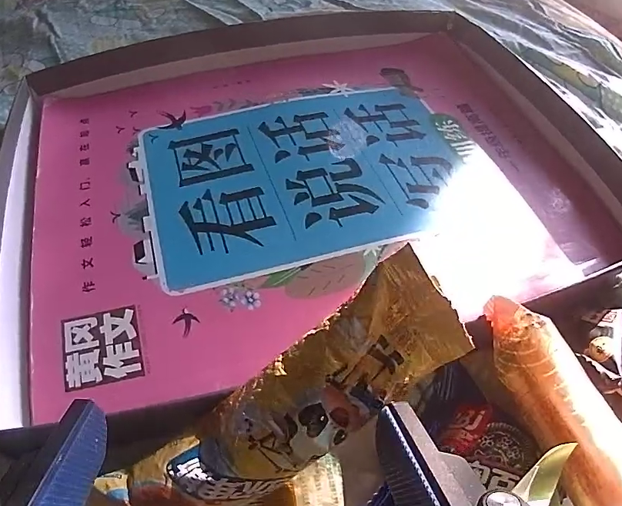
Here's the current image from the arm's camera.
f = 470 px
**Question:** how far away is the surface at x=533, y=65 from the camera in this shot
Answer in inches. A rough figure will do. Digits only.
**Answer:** 13

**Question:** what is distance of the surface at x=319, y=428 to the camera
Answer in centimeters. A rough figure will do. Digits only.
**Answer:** 10

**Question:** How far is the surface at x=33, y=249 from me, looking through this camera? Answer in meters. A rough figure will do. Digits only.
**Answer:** 0.19

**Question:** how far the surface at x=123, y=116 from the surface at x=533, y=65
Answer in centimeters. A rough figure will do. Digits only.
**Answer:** 30

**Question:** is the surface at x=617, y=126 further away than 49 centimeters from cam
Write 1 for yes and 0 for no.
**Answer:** 0

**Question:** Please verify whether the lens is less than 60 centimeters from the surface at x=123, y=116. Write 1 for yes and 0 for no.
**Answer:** 1

